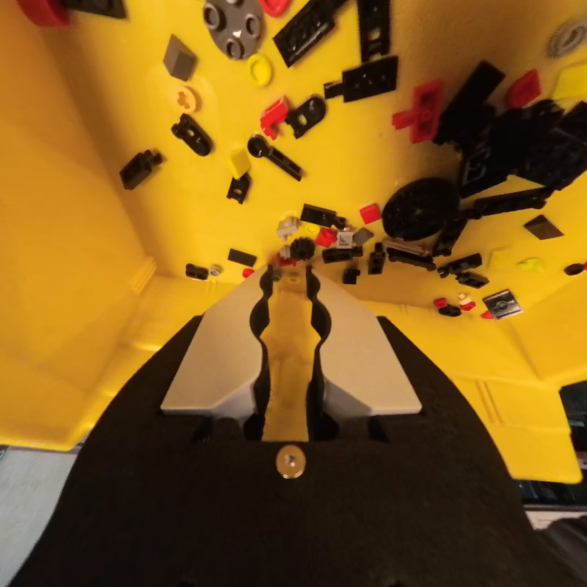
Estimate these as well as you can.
- farther from viewpoint the small yellow round stud at (292, 279) vs the black round dish at (419, 209): small yellow round stud
- camera depth of point (313, 35) (mm): 69
- closer: the black gear at (301, 247) or the partly built black model at (508, 149): partly built black model
- camera-to-point (47, 24) distance (mm): 70
- line length the partly built black model at (508, 149) to the yellow tray at (79, 222) (mm): 166
- the yellow tray at (79, 222) z-depth (mm): 99
